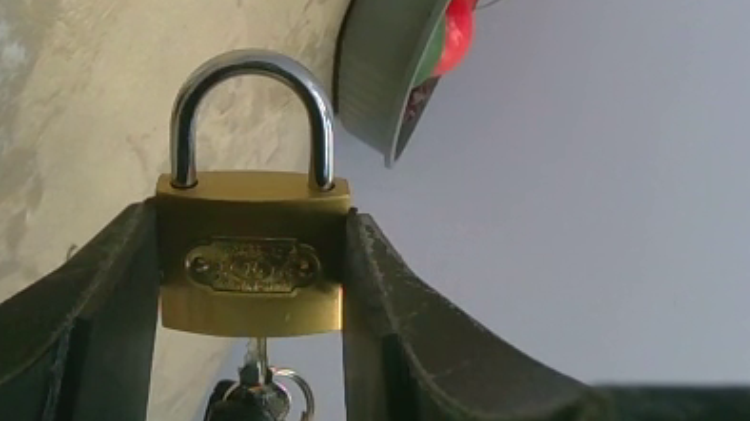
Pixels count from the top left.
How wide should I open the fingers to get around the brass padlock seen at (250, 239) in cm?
3.6 centimeters.
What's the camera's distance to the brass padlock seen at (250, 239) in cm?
14.1 centimeters.
